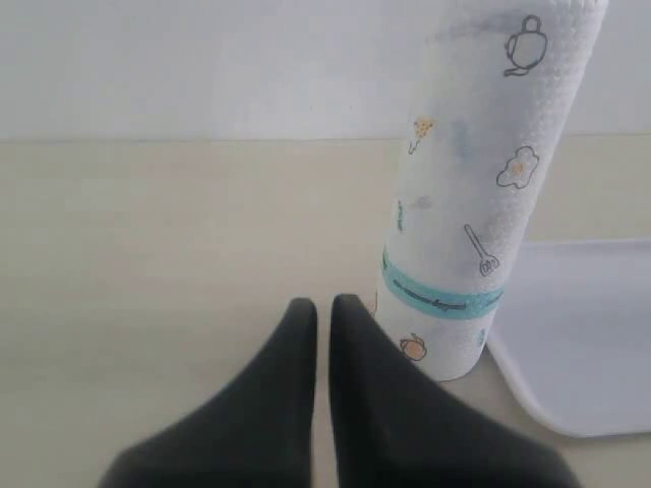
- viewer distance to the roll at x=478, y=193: 261 mm.
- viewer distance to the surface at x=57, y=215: 507 mm.
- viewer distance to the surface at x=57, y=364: 346 mm.
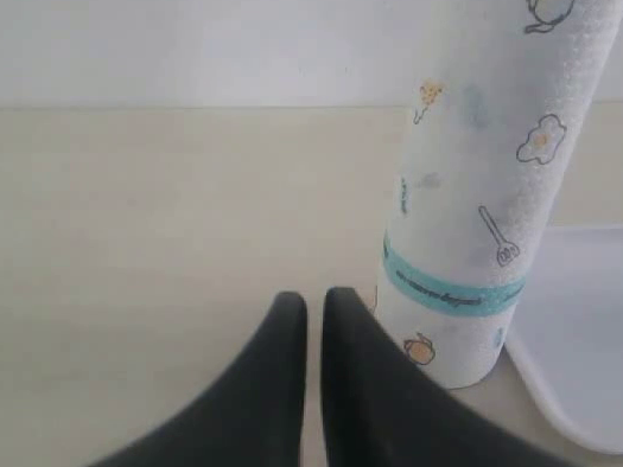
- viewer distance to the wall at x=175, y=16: 601 mm.
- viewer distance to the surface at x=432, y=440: 65 mm.
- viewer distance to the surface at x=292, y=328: 98 mm.
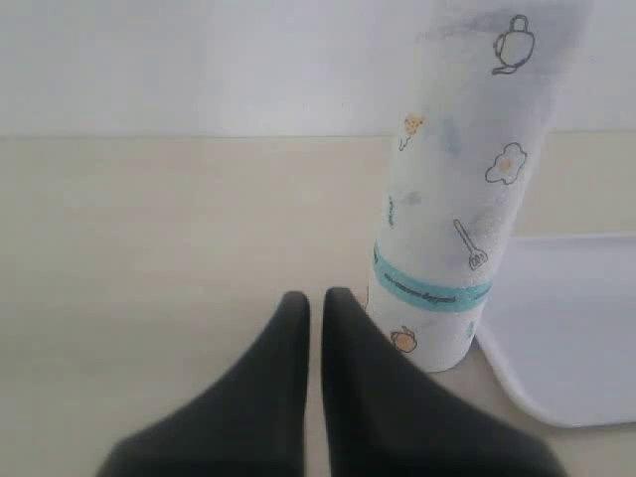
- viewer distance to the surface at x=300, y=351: 88 mm.
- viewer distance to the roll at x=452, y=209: 269 mm.
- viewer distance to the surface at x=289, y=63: 626 mm.
